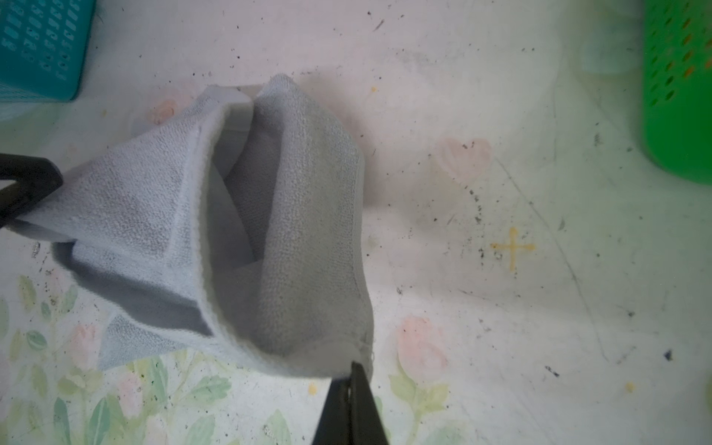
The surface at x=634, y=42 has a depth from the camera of 15.7 centimeters.
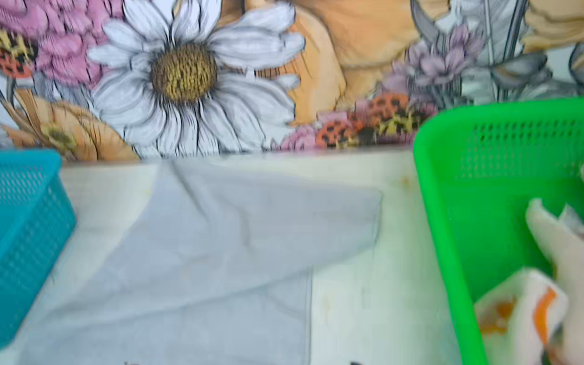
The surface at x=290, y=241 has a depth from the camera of 39.8 centimeters.
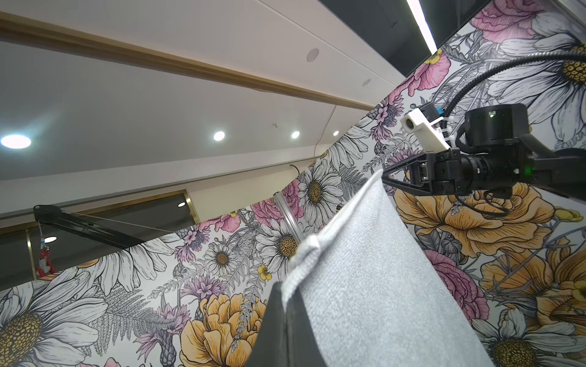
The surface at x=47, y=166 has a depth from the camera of 150.4 centimeters.
